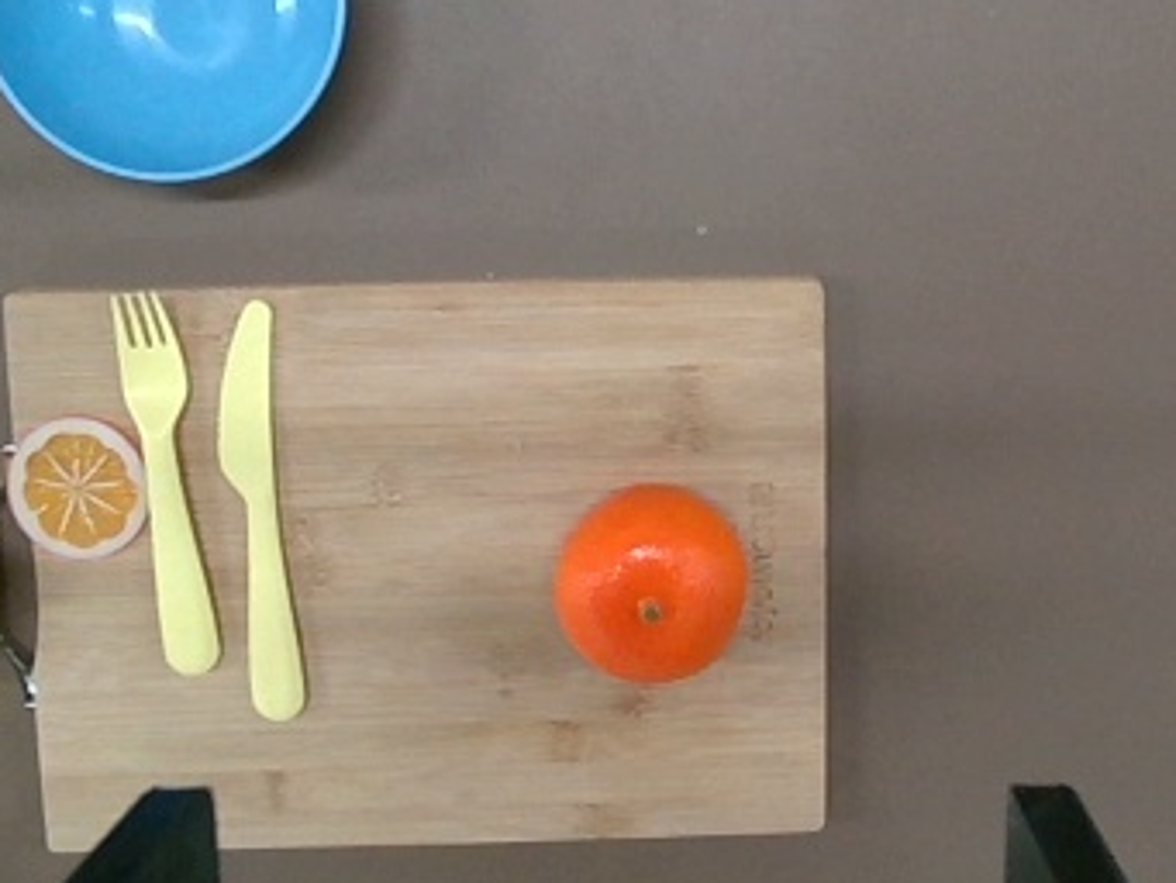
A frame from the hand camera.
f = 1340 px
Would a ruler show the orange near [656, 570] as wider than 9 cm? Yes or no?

No.

